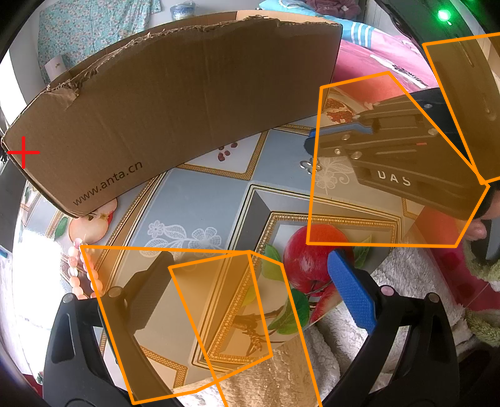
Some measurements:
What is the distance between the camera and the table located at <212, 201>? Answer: 139 mm.
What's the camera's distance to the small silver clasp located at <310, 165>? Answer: 157 mm.
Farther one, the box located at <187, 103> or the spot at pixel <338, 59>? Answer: The spot at pixel <338, 59>.
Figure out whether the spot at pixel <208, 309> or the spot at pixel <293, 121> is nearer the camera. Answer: The spot at pixel <208, 309>.
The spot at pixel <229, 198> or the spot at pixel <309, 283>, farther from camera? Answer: The spot at pixel <229, 198>.
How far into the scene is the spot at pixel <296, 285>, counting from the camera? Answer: 106 mm.
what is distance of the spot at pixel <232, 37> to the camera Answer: 90 mm.
